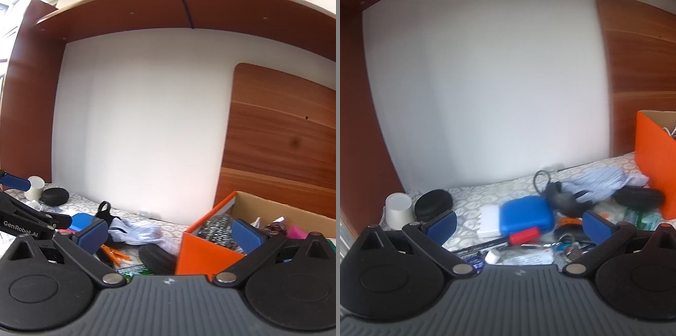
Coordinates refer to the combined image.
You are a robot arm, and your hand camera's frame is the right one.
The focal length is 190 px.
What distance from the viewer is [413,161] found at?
37.4 centimetres

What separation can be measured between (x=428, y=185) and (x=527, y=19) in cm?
38.4

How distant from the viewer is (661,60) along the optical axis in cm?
27.2

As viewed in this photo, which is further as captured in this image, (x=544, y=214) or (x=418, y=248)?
(x=544, y=214)

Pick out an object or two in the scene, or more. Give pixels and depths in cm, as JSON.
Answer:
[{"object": "white block", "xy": [489, 222], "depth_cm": 22.9}, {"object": "black pouch", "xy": [639, 197], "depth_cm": 18.0}, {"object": "blue case", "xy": [527, 214], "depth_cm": 21.6}, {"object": "pale striped cloth", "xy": [605, 183], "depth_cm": 20.3}, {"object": "round black case", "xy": [433, 204], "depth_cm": 27.2}, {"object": "white cup", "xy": [398, 211], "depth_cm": 24.6}]

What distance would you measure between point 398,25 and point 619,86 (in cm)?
45.8

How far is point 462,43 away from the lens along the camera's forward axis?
28.8cm

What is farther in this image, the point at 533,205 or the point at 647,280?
the point at 533,205

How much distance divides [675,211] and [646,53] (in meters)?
0.325

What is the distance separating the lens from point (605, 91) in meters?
0.321

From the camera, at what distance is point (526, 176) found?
38.2cm

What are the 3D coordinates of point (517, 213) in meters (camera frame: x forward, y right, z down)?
(0.222, 0.011, 0.053)

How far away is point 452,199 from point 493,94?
7.75 inches

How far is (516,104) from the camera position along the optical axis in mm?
343

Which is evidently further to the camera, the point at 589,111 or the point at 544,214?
the point at 589,111

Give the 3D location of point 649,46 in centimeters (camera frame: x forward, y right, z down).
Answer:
(26.1, 29.3, -25.8)

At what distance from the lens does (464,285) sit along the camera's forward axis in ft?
0.173

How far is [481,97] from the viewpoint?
33.3cm
